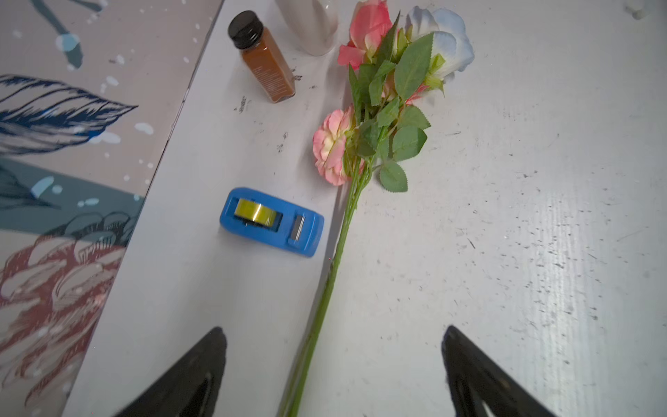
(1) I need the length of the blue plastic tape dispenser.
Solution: About 122 mm, I think.
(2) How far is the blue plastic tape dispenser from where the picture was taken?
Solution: Around 259 mm.
